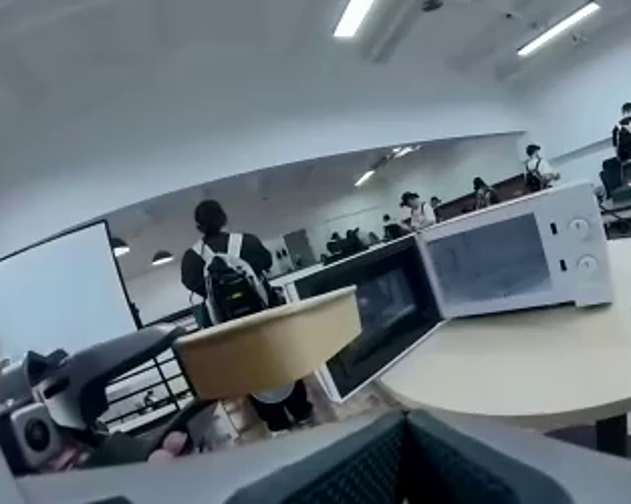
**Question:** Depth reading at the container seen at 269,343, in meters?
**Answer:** 0.2 meters

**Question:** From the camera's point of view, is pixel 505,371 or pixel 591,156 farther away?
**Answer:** pixel 591,156

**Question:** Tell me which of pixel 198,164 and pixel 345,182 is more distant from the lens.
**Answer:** pixel 345,182

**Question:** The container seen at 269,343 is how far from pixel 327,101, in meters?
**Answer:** 3.8 meters

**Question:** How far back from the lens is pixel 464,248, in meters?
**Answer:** 0.6 meters

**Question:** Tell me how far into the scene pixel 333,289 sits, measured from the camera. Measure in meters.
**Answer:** 0.6 meters

